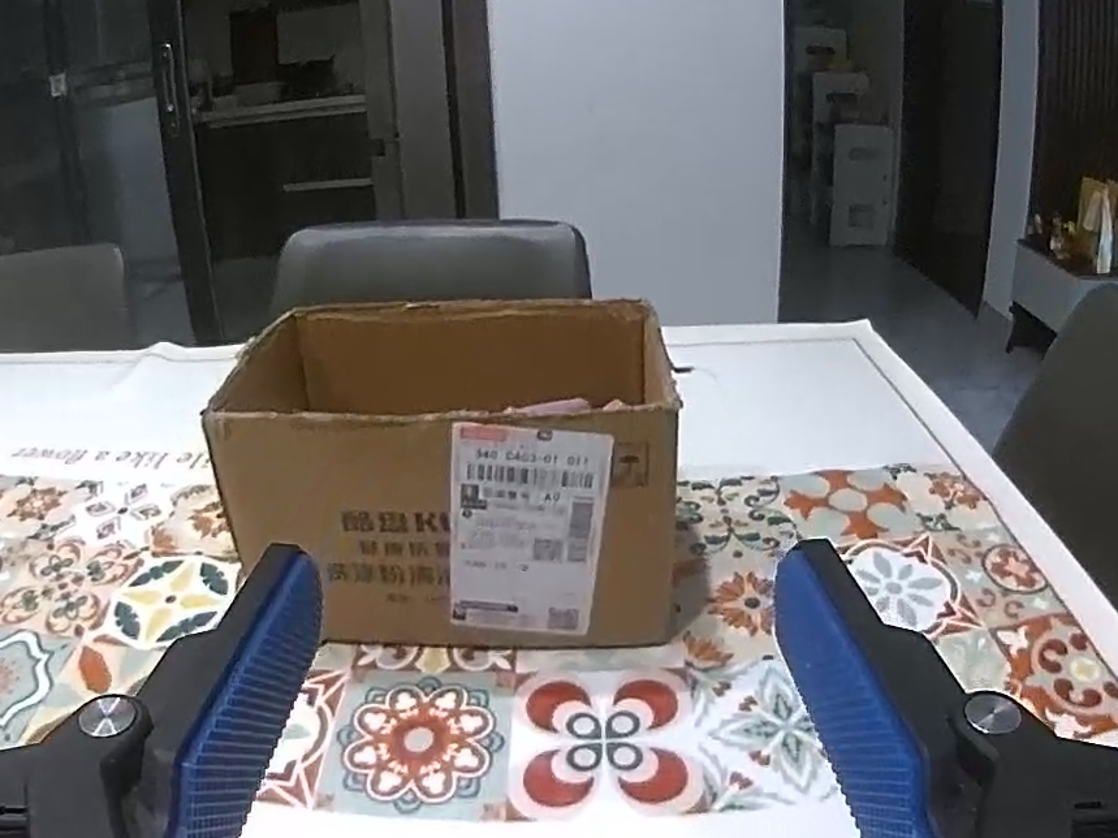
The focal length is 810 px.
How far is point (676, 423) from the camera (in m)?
0.354
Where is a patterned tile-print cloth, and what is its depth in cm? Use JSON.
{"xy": [30, 596], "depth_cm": 44.3}
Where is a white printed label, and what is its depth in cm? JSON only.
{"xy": [530, 491], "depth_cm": 36.9}
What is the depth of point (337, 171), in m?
3.458
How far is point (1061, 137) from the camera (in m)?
2.183
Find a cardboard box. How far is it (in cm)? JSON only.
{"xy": [341, 456], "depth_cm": 36.6}
